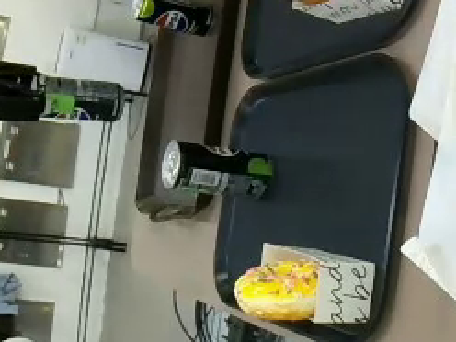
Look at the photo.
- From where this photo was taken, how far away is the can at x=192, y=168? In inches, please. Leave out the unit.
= 26.9
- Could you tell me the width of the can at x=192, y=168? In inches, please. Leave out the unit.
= 1.9
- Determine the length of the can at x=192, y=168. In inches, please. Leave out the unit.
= 4.8
